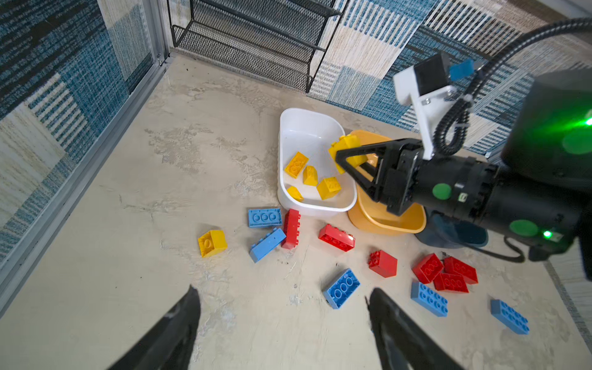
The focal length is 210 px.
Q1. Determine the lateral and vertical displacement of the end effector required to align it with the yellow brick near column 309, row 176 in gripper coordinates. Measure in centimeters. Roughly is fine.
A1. right by 5, down by 11

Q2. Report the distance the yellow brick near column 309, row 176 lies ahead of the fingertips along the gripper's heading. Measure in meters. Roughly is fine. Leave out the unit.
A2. 0.35

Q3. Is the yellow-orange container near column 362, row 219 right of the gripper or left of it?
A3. right

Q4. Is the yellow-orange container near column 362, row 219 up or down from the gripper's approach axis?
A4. down

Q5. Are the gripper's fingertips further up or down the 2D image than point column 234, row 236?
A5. Down

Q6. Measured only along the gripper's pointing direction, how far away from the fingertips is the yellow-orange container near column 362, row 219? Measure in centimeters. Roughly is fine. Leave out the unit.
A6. 28

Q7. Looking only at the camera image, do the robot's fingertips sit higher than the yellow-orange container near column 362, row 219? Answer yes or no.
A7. No

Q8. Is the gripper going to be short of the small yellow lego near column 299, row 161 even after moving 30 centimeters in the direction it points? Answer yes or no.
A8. Yes

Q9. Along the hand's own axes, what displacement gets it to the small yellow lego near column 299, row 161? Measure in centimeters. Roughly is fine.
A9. right by 3, down by 9, forward by 38

